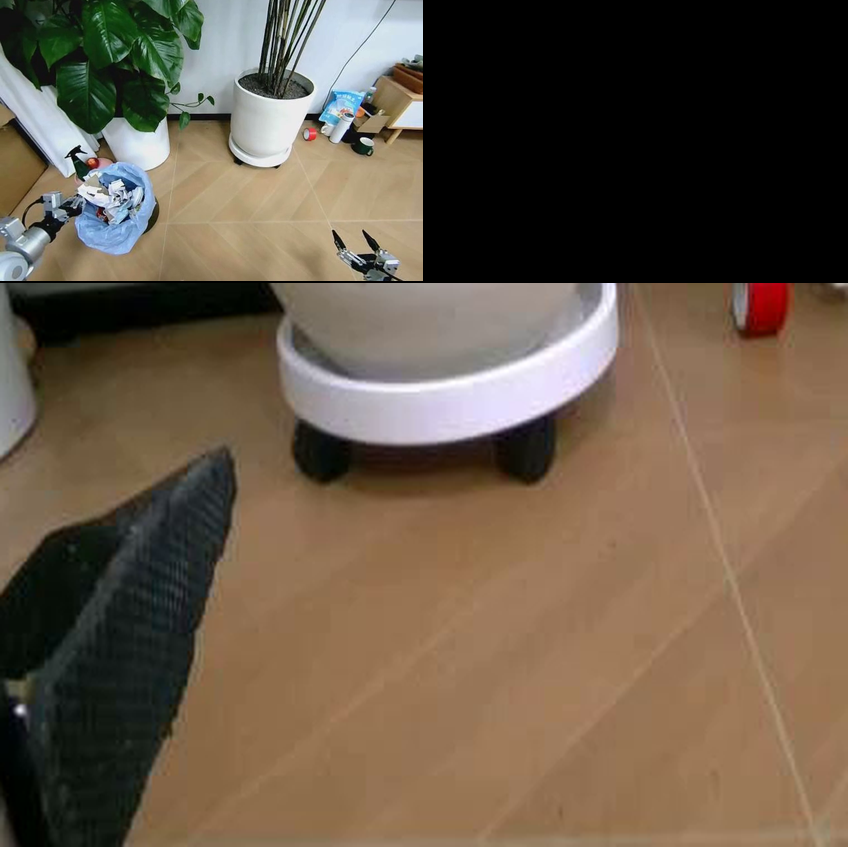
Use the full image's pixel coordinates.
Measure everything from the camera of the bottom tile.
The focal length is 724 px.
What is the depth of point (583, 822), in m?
0.468
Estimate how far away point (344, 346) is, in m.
0.717
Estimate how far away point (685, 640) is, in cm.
57.3
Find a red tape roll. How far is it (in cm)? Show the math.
Position in the image: (762, 286)
Edges: (732, 288), (790, 288)
Size in the image = 790 - 732 = 58 px
Real size ≈ 6.9 cm
Depth = focal length × real size / size in the image = 724 × 6.9 / 58 = 86.1 cm
